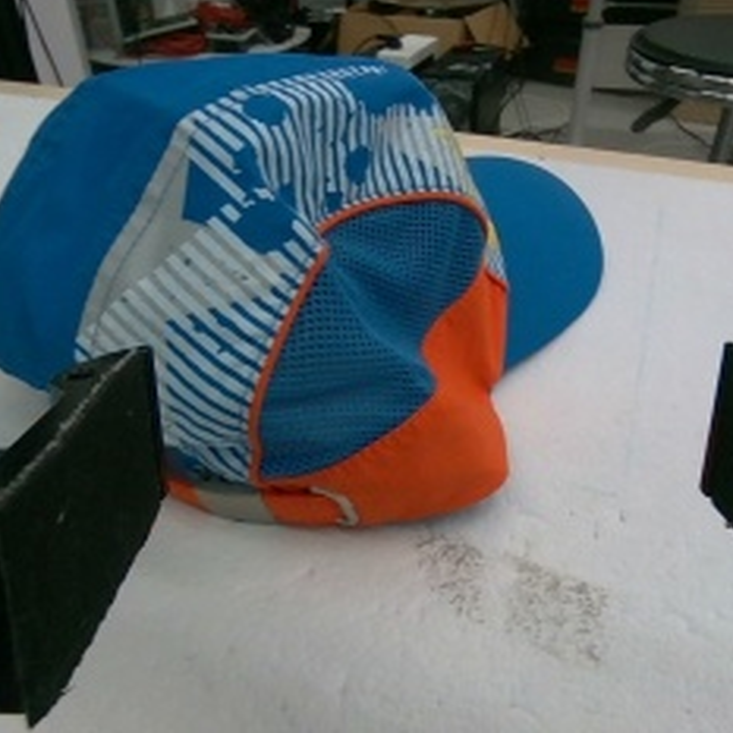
Compared to 9.6 cm, is the cap wider?
=> Yes
